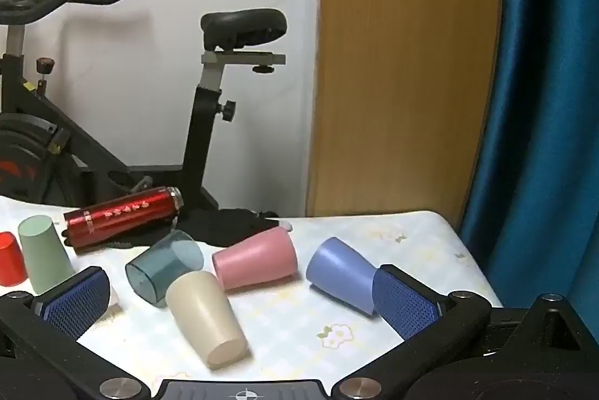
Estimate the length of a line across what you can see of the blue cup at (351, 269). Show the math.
Actual size ~ 6.3 cm
Edge pixels: (335, 297), (361, 255)
Apparent size = sqrt((361 - 335)**2 + (297 - 255)**2) = 49 px
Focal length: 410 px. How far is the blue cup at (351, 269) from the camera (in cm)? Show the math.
Distance = focal length * actual size / apparent size = 410 * 6.3 / 49 = 52.7 cm
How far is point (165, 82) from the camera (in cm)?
122.4
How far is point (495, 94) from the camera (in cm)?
59.8
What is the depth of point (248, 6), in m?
1.118
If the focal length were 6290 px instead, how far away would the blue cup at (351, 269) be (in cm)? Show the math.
Distance = focal length * actual size / apparent size = 6290 * 6.3 / 49 = 808.7 cm
